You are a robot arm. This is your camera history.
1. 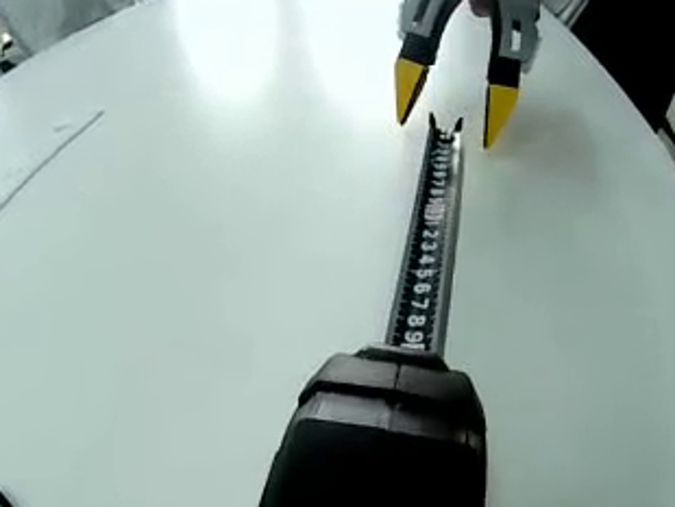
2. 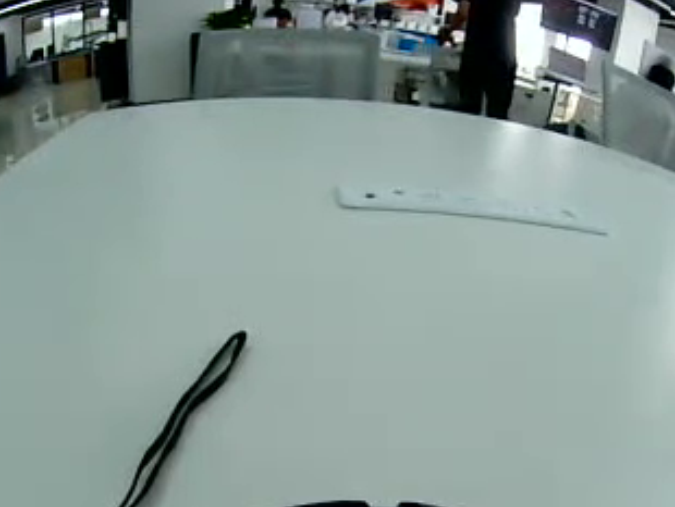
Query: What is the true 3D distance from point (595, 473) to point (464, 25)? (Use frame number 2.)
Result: approx 336.5 cm
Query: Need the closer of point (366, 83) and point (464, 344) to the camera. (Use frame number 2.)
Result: Point (464, 344) sits closer.
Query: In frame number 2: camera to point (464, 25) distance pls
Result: I'd say 293.3 cm.
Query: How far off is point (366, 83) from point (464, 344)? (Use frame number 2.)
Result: Somewhere around 97.2 cm.
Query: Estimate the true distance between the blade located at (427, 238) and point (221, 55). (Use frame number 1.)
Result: About 44.4 cm apart.
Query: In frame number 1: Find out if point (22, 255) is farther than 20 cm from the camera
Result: Yes
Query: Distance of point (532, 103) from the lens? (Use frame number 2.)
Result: I'd say 338.7 cm.
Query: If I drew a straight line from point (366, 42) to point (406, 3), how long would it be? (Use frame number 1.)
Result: roughly 27.3 cm
